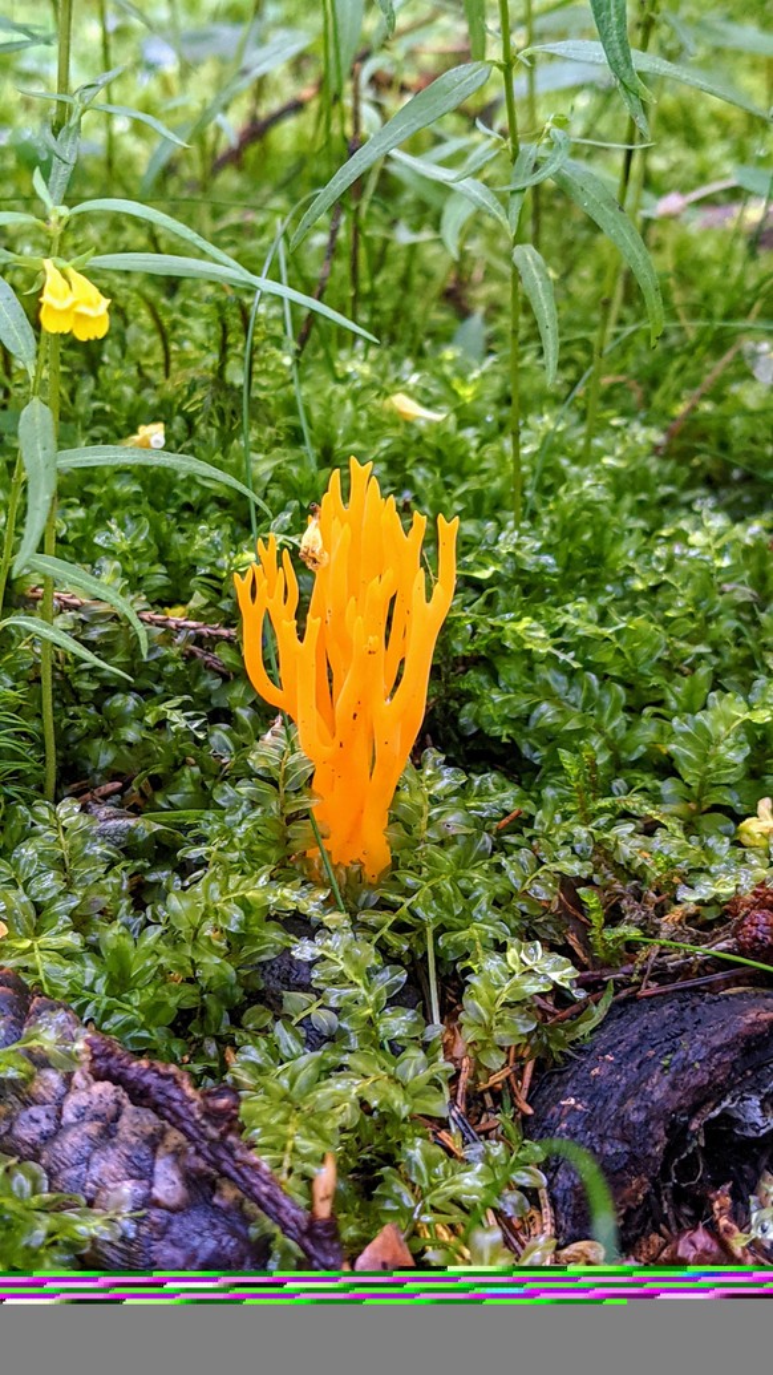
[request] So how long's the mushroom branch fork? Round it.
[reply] It measures roughly 6 cm.
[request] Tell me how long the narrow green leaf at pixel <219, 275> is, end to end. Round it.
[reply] About 4 cm, I think.
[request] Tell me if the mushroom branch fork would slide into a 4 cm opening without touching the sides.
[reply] yes
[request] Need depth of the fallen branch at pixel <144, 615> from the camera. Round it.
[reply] I'd estimate 35 cm.
